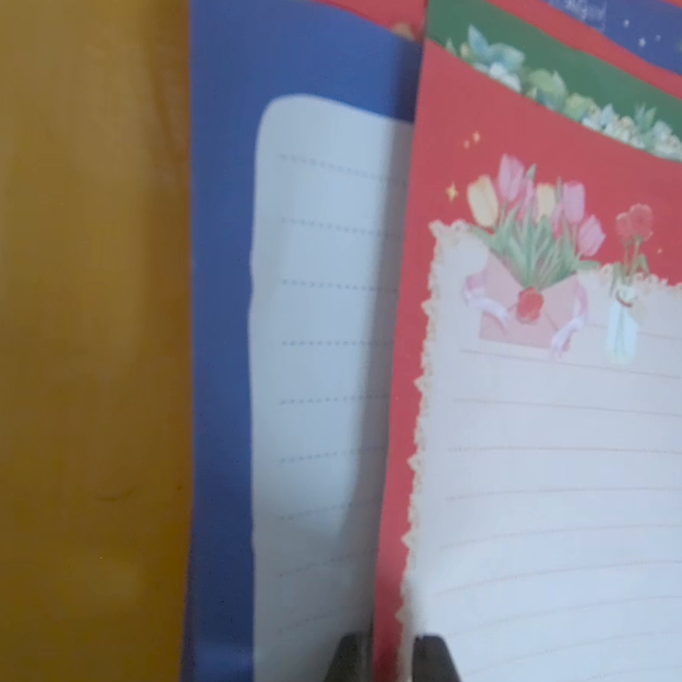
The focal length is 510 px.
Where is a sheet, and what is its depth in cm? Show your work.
Location: (300, 75)
Edges: (194, 391), (387, 395)
Span in pixels = √((387 − 194)² + (395 − 391)²) = 193 px
Actual span ≈ 3.4 cm
Depth = focal length × actual span ÷ span in pixels = 510 × 3.4 ÷ 193 = 9.0 cm
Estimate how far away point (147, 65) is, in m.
0.076
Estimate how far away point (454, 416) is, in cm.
10.0
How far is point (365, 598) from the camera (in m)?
0.098
